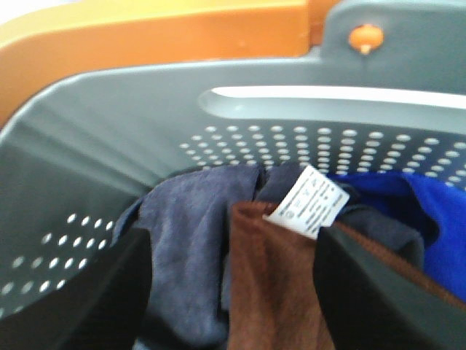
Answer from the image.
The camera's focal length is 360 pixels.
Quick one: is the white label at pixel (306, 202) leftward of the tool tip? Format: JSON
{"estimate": false}
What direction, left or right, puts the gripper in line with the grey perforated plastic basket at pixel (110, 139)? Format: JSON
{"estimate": "left"}
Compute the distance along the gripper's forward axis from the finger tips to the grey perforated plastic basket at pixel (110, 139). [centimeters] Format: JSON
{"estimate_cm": 5.5}
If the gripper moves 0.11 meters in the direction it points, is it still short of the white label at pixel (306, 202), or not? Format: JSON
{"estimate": false}
